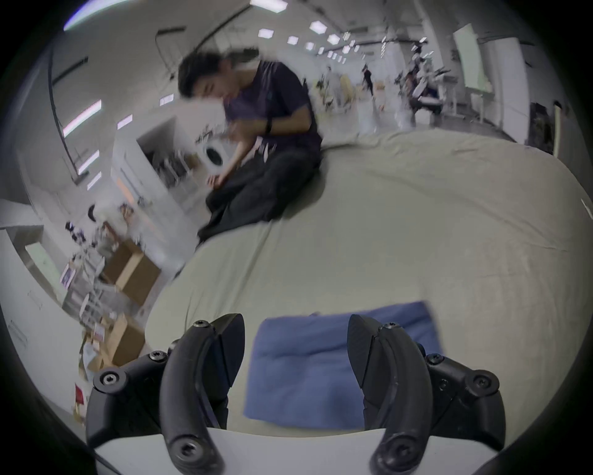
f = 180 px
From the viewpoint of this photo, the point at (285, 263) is 0.436 m away.
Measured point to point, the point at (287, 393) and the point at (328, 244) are 0.324 m apart.
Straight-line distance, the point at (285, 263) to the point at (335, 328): 0.221 m.
